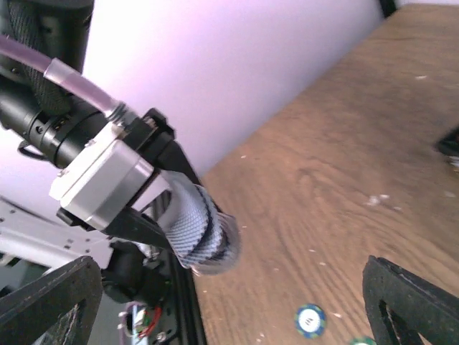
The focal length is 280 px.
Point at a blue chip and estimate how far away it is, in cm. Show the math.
Pixel: (310, 318)
Endpoints: (295, 321), (325, 321)
Apparent size = 325 - 295 = 30 px
True size ≈ 4.0 cm
Distance from the camera = focal length · true size / apparent size = 280 · 4.0 / 30 = 37.3 cm
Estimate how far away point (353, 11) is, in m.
0.667
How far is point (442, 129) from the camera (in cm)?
39.6
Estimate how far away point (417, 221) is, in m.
0.347
